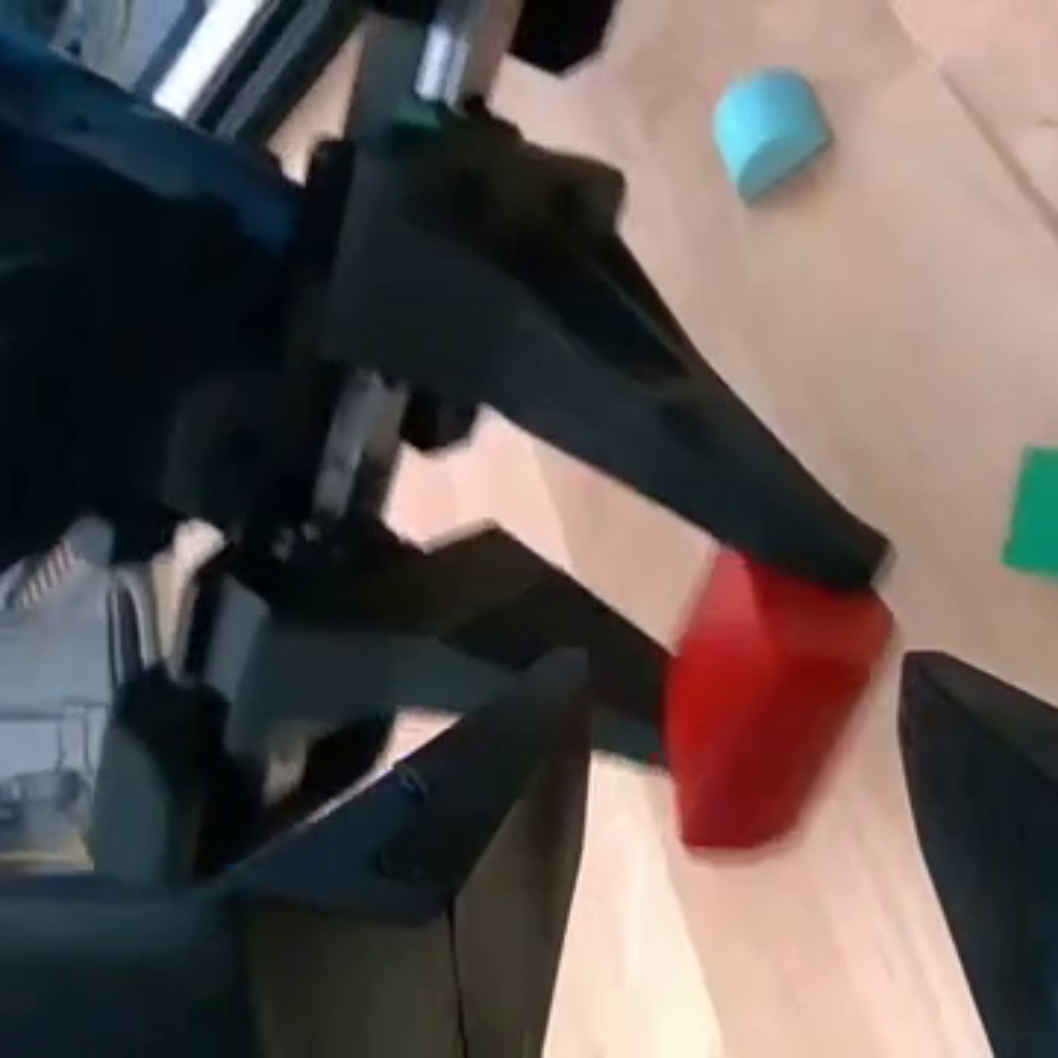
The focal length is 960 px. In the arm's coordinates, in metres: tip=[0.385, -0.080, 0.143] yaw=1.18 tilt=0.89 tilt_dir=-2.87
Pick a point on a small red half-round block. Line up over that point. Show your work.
Small red half-round block: pixel (786, 642)
Going straight down, the gripper lands at: (761, 707)
Error right in the image ≈ 0.003 m
Error up in the image ≈ 0.008 m
Image right, in the arm's axes = (cos(yaw), sin(yaw)) = (cos(1.18), sin(1.18)) = (0.381, 0.925)
Image up, in the arm's axes = (-sin(yaw), cos(yaw)) = (-0.925, 0.381)
Move = error right × image right + error up × image up = 0.003 × (0.381, 0.925) + 0.008 × (-0.925, 0.381) = (-0.006, 0.006) m
New position = tip + move = (0.385, -0.080) + (-0.006, 0.006) = (0.379, -0.074) m
Length of the move = √((-0.006)² + 0.006²) = 0.008 m
Already lined up (within 0.02 m)? 0.008 < 0.02, so yes
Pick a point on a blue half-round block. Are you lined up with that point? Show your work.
Blue half-round block: pixel (771, 127)
Going straight down, the gripper lands at: (761, 707)
Error right in the image ≈ -0.064 m
Error up in the image ≈ 0.201 m
Image right, in the arm's axes = (cos(yaw), sin(yaw)) = (cos(1.18), sin(1.18)) = (0.381, 0.925)
Image up, in the arm's axes = (-sin(yaw), cos(yaw)) = (-0.925, 0.381)
Move = error right × image right + error up × image up = -0.064 × (0.381, 0.925) + 0.201 × (-0.925, 0.381) = (-0.210, 0.017) m
New position = tip + move = (0.385, -0.080) + (-0.210, 0.017) = (0.175, -0.063) m
Length of the move = √((-0.210)² + 0.017²) = 0.211 m
Lined up (within 0.02 m)? 0.211 ≥ 0.02, so no
